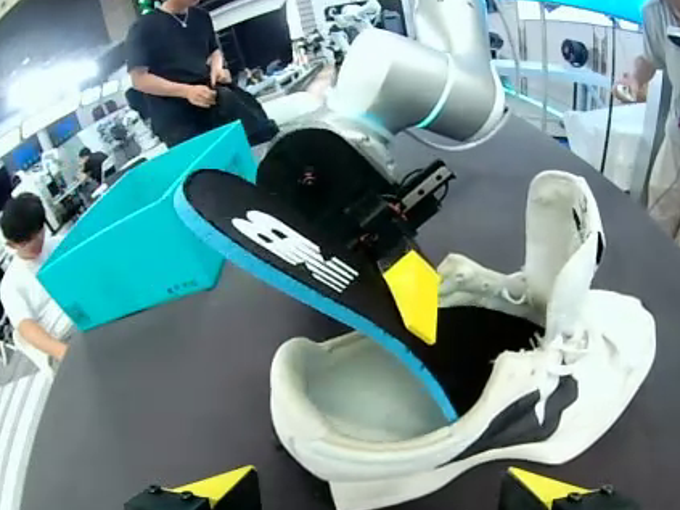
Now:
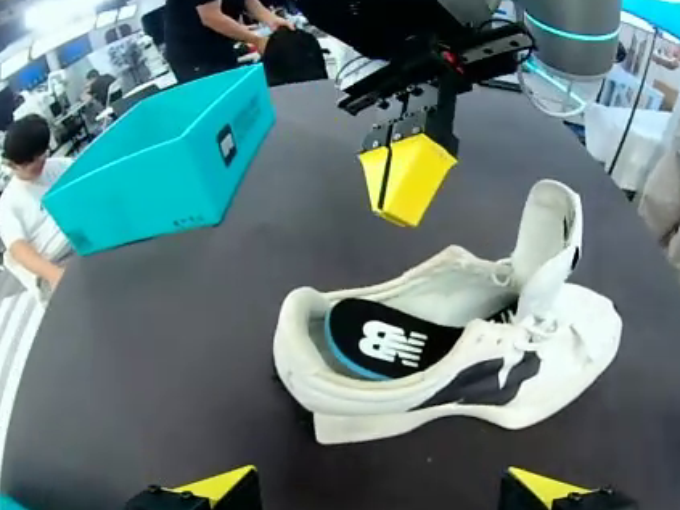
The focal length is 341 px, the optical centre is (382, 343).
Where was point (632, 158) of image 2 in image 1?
[619, 158]
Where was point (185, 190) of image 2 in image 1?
[174, 256]
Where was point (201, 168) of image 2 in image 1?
[188, 230]
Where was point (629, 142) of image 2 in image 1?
[613, 142]
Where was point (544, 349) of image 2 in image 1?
[579, 369]
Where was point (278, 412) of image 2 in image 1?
[289, 483]
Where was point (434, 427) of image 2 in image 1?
[470, 477]
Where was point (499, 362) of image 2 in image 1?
[534, 396]
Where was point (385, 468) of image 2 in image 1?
out of view
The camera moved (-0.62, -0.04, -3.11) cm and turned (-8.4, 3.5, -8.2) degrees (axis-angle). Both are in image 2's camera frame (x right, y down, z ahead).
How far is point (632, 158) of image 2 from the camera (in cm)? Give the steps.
In image 1: (619, 158)
Lens distortion: too large to triangulate
Depth: about 128.1 cm
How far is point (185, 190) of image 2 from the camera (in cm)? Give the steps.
In image 1: (174, 256)
Lens distortion: too large to triangulate
Depth: about 33.9 cm
